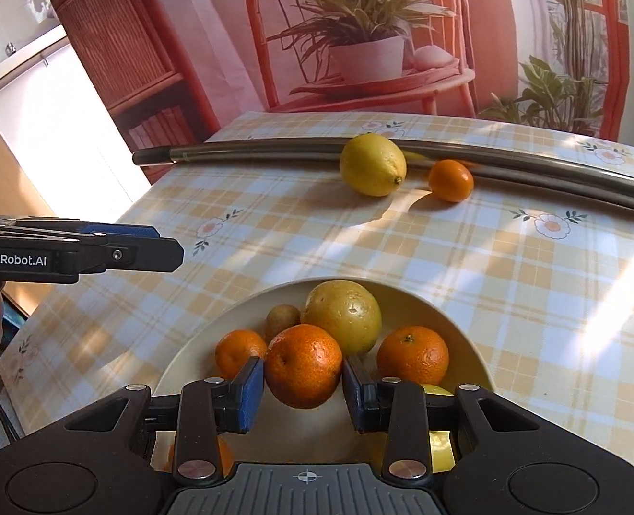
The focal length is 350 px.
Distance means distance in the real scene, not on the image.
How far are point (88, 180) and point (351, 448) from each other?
1229mm

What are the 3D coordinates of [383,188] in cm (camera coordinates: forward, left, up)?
(29.7, -5.7, 5.9)

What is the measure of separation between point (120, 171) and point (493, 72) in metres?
1.19

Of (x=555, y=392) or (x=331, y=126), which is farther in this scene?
(x=331, y=126)

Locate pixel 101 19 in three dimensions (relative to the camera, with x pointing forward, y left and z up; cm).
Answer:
(46.2, 38.8, 45.1)

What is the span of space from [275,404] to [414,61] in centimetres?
64.5

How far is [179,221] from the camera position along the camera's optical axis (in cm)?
38.9

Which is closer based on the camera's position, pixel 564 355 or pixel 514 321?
pixel 564 355

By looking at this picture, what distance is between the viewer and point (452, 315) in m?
0.21

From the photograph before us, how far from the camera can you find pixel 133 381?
0.24m

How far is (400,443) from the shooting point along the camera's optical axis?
0.06 metres

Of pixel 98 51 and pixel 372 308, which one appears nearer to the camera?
pixel 372 308

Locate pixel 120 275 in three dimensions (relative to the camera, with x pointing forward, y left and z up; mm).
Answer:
(350, 214, -17)

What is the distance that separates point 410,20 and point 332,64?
0.17 meters

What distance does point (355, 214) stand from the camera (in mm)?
313

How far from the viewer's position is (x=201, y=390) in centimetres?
8.6

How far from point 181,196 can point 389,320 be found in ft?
1.09

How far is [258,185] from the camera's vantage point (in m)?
0.40

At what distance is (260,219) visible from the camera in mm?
346

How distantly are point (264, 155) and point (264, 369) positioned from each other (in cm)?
33.7

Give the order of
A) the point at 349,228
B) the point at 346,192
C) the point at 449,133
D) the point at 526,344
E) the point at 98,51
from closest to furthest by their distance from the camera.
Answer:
the point at 526,344, the point at 349,228, the point at 346,192, the point at 449,133, the point at 98,51

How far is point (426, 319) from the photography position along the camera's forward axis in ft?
0.63

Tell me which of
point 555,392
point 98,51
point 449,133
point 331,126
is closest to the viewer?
point 555,392
